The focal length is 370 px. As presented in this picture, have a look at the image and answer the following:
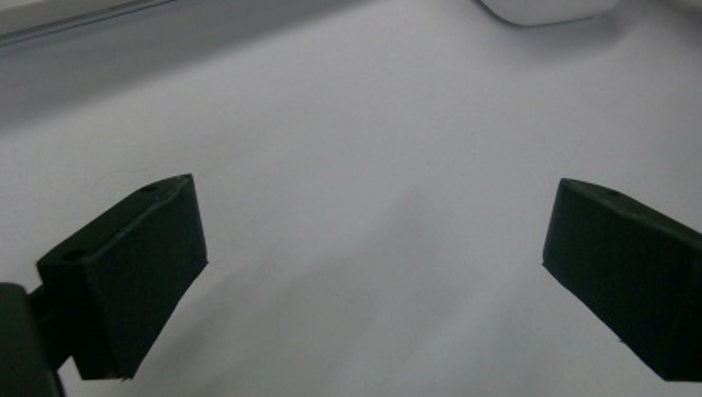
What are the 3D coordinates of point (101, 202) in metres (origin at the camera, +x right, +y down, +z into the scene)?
(-0.085, 0.001, 0.126)

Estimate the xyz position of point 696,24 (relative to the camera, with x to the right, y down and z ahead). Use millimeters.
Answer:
(281, -142, 304)

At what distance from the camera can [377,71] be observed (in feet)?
0.632

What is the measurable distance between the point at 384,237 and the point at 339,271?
23 millimetres

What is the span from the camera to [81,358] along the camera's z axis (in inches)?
2.44

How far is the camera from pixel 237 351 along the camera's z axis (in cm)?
11.2

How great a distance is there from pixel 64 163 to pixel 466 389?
15.9 cm

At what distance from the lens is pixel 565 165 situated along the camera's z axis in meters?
0.186

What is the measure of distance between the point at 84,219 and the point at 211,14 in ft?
0.399

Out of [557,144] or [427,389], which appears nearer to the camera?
[427,389]

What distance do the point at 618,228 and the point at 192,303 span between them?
0.115 metres

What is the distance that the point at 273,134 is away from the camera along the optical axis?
157 millimetres

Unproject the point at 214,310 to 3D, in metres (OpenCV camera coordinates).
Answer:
(-0.043, 0.035, 0.117)

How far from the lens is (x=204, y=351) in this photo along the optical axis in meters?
0.110

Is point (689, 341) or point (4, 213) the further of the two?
point (4, 213)

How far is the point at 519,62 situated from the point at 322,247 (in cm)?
17.4

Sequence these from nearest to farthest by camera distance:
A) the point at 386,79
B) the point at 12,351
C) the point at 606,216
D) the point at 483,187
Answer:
the point at 12,351, the point at 606,216, the point at 483,187, the point at 386,79

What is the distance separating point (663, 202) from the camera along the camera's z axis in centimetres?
18.7

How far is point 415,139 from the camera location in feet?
0.568

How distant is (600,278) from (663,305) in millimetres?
13

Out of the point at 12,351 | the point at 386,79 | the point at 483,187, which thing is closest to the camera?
the point at 12,351

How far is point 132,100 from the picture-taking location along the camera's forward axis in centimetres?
15.1

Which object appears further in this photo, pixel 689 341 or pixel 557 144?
pixel 557 144
